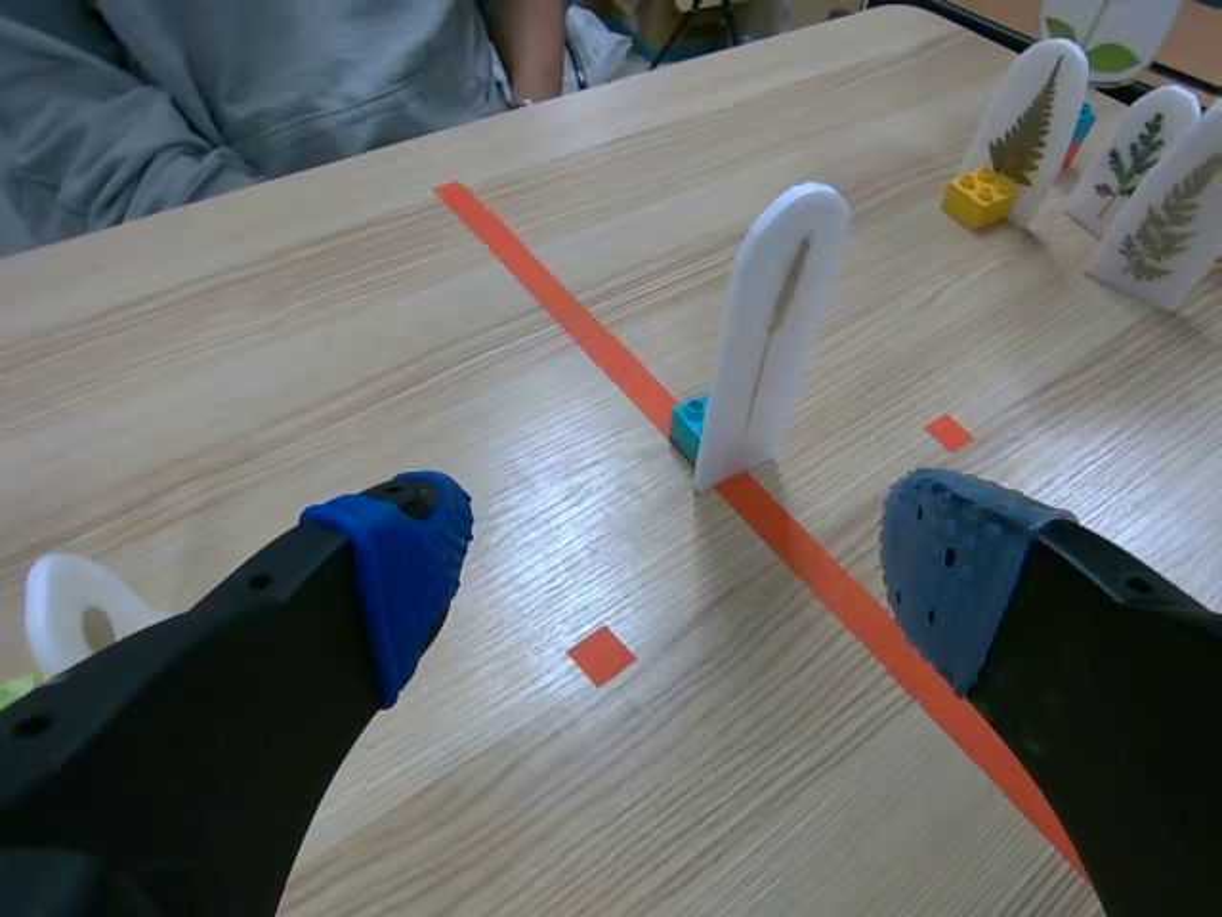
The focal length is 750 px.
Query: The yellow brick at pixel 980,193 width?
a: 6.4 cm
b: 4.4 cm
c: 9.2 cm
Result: b
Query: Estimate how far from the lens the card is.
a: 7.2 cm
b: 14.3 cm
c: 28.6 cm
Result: c
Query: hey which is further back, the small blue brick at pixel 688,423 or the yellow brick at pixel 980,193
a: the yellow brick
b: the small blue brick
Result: a
